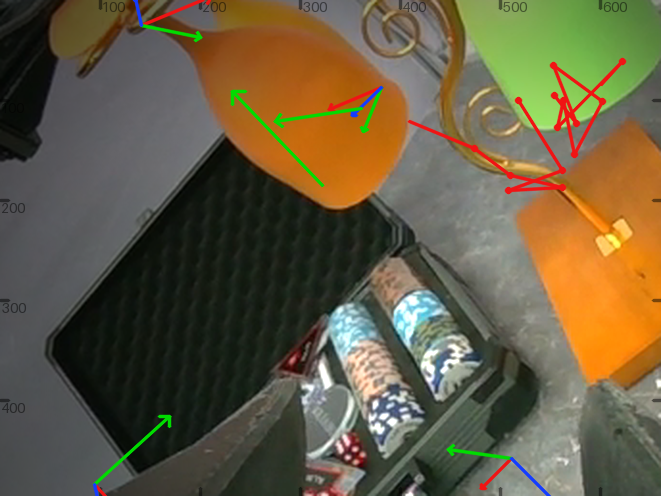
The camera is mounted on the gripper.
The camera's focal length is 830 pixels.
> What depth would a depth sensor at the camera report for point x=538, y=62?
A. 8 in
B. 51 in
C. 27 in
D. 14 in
D.
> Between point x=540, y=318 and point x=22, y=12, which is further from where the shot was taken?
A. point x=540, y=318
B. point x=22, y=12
A.
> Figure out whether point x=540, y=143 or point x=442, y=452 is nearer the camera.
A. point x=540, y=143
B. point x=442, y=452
B.
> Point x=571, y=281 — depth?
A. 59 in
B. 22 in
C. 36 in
B.
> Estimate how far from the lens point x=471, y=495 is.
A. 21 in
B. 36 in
A.
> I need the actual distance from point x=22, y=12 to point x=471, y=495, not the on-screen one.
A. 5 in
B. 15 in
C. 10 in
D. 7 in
B.
